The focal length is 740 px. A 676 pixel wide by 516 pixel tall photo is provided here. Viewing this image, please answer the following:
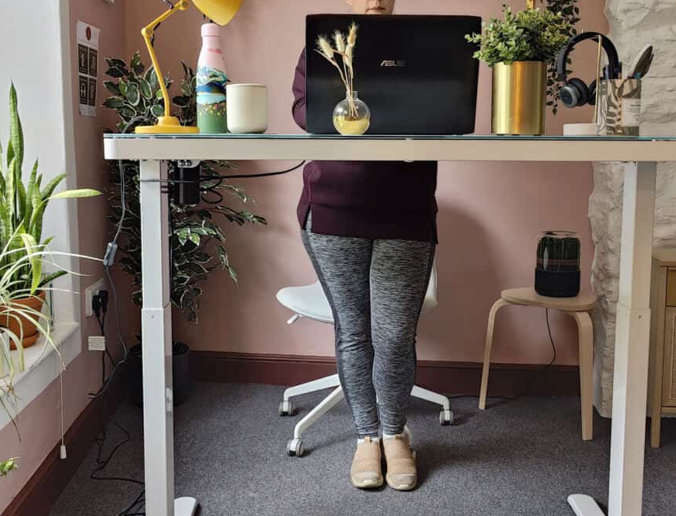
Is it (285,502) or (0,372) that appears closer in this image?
(0,372)

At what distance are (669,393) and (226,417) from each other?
5.23 feet

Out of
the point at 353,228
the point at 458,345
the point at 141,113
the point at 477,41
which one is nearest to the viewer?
the point at 477,41

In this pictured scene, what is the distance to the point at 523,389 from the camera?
3125 mm

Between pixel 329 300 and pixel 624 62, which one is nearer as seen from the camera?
pixel 329 300

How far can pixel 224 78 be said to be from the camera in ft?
5.36

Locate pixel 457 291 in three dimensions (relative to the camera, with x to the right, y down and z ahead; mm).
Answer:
(505, 138, 3159)

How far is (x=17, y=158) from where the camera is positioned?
2068 millimetres

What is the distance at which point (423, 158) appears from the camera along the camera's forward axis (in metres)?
1.50

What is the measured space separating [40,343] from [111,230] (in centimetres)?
79

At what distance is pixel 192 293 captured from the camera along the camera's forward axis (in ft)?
9.55

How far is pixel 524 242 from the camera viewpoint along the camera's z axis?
10.2 ft

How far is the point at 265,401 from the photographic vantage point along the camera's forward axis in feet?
9.92

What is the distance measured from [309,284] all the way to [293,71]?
3.00 feet

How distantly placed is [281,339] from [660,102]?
1801 mm

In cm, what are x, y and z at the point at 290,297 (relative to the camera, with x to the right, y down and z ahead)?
(-17, 14, 269)

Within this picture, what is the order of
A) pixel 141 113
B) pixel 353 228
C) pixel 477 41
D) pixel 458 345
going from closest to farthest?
pixel 477 41 < pixel 353 228 < pixel 141 113 < pixel 458 345

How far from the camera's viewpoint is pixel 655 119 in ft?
9.13

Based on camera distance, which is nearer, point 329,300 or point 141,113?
point 329,300

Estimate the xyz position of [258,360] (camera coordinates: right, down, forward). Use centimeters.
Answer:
(-34, 44, 324)

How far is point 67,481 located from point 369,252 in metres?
1.14

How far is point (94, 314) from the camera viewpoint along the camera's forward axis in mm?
2665

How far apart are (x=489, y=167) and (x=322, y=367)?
1.11m
